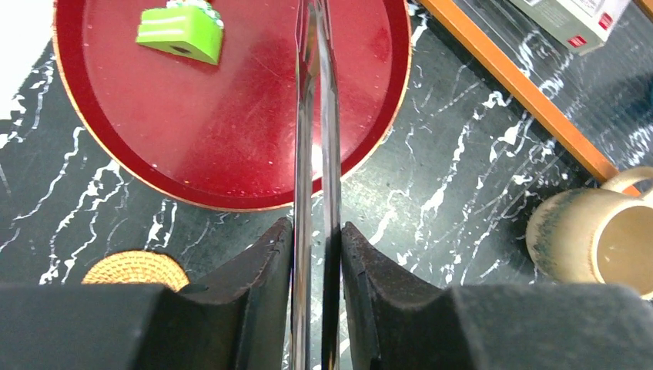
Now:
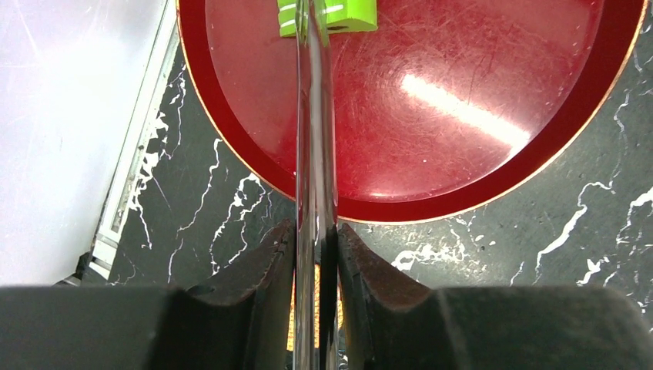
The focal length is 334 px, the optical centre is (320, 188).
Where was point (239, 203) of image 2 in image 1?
[93, 193]
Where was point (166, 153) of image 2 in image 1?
[17, 136]
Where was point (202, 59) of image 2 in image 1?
[73, 53]
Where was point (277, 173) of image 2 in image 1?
[135, 162]
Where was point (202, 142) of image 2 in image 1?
[61, 129]
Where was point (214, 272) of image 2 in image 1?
[52, 267]
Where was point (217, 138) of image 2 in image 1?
[79, 126]
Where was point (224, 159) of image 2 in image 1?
[83, 147]
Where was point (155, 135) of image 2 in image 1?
[8, 116]
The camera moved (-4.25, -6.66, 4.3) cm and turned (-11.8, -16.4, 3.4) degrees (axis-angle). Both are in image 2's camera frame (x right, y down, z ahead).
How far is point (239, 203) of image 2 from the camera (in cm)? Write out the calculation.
Match in image 1: (93, 193)
Lens distortion: small
Without the rotation = (93, 193) rotated by (11.8, 16.4, -3.4) degrees = (210, 136)
Parallax in y = 136 − 203 = -67 px
Pixels from centre = 136 − 188 = -52 px
Depth = (focal length × move down − pixels from centre × move ahead) ÷ parallax = (334 × (-6.66) − (-52) × 4.3) ÷ (-67) = (-2224.44 − (-223.6)) ÷ (-67) = -2000.84 ÷ (-67) = 29.9 cm
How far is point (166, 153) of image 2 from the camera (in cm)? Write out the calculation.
Match in image 1: (17, 136)
Lens distortion: small
Without the rotation = (17, 136) rotated by (11.8, 16.4, -3.4) degrees = (146, 92)
Parallax in y = 92 − 153 = -61 px
Pixels from centre = 92 − 188 = -96 px
Depth = (focal length × move down − pixels from centre × move ahead) ÷ parallax = (334 × (-6.66) − (-96) × 4.3) ÷ (-61) = (-2224.44 − (-412.8)) ÷ (-61) = -1811.64 ÷ (-61) = 29.7 cm
